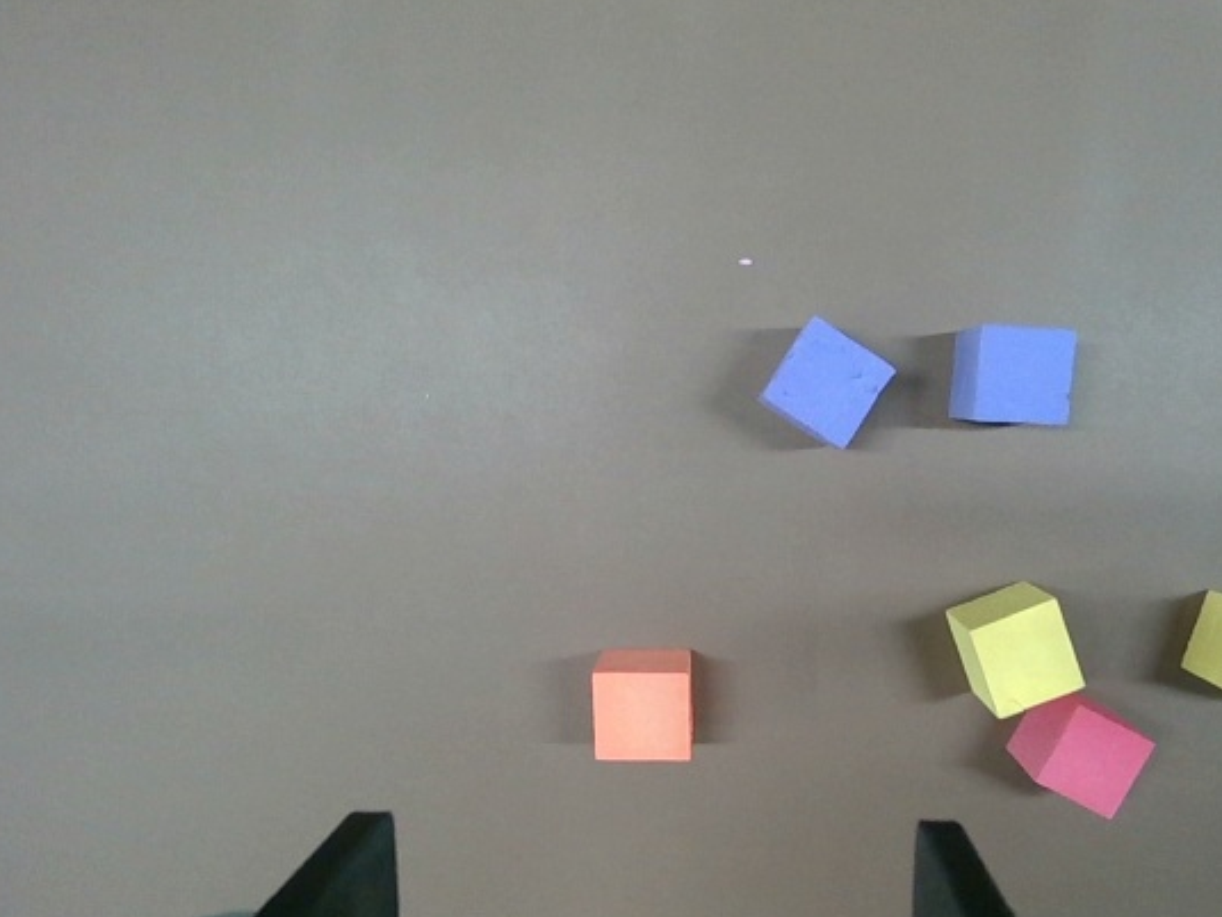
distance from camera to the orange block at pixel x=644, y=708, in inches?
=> 22.5 inches
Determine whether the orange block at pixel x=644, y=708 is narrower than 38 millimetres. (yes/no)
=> No
